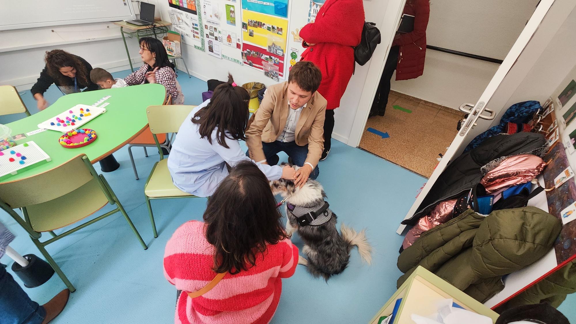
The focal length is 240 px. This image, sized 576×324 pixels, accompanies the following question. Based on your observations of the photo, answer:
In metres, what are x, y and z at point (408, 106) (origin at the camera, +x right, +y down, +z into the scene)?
(2.01, -0.93, 3.97)

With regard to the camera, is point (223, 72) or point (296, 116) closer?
point (296, 116)

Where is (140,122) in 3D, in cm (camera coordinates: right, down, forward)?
(-110, -29, 176)

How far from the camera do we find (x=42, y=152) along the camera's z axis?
141cm

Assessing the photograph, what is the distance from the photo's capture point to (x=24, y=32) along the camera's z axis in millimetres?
3363

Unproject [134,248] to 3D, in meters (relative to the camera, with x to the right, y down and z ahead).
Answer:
(-1.15, 0.65, 1.78)

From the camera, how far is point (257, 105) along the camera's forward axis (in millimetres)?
3355

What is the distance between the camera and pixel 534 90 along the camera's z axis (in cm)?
175

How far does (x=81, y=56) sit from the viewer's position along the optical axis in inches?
157

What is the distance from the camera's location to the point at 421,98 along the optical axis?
4098 millimetres

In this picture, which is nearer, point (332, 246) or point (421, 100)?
point (332, 246)

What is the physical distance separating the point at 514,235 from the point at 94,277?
234cm

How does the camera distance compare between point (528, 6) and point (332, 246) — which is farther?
point (528, 6)

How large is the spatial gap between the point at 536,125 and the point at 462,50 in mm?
2427

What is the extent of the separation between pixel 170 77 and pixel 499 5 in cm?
413

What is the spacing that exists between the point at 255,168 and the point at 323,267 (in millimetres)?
1086

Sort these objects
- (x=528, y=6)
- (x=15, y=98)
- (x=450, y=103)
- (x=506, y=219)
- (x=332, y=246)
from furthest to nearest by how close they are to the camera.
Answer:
(x=450, y=103)
(x=528, y=6)
(x=15, y=98)
(x=332, y=246)
(x=506, y=219)

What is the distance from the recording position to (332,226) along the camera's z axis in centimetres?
154

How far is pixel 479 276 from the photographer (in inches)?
41.6

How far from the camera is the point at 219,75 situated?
13.1 feet

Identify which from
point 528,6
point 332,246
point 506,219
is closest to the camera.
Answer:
point 506,219

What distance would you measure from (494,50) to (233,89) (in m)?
3.90

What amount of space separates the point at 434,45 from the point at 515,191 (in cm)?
320
